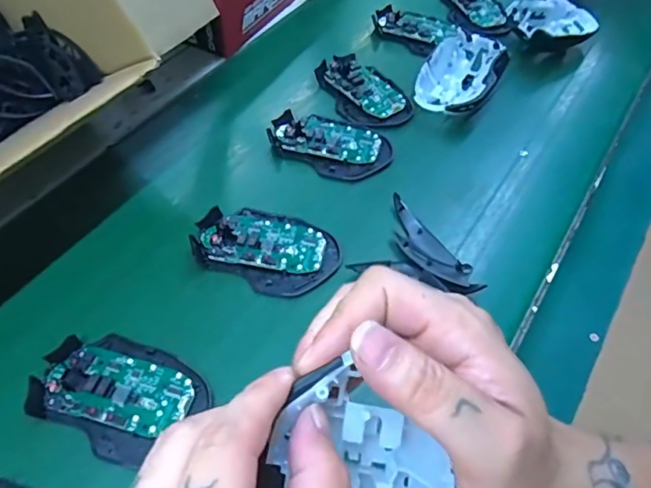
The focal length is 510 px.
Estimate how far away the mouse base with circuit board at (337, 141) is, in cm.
48.7
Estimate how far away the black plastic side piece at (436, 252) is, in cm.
41.5
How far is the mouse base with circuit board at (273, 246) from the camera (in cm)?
41.6
